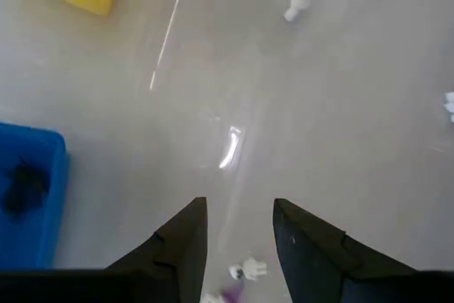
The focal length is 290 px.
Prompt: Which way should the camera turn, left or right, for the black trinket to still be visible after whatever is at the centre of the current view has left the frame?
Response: left

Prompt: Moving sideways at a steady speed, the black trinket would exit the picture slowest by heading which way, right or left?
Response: right

